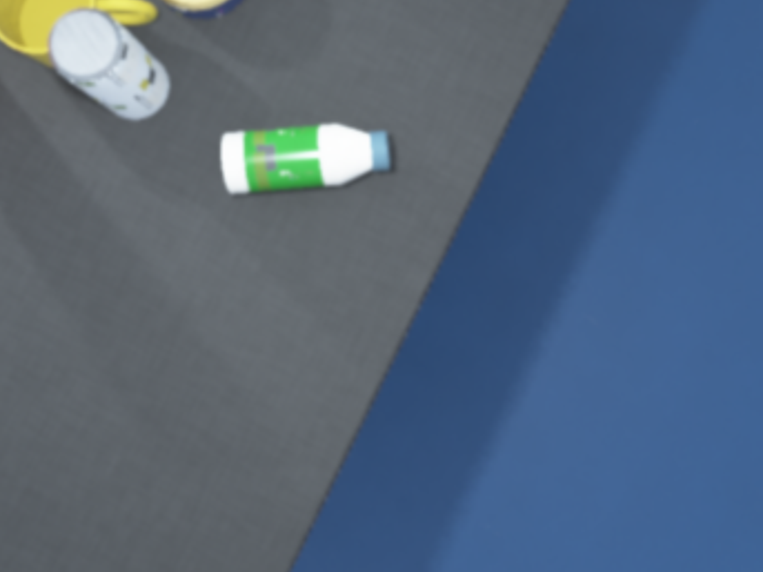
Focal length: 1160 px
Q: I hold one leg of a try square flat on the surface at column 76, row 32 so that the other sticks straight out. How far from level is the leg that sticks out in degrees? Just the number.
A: 90
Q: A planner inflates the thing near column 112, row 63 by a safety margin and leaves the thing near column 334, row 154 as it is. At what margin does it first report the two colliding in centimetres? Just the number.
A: 6.2
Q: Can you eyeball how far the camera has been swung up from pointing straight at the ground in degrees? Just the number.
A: 5
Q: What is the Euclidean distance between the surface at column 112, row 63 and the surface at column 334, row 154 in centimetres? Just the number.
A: 17.5
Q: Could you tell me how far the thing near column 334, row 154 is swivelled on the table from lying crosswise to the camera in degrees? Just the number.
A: 5
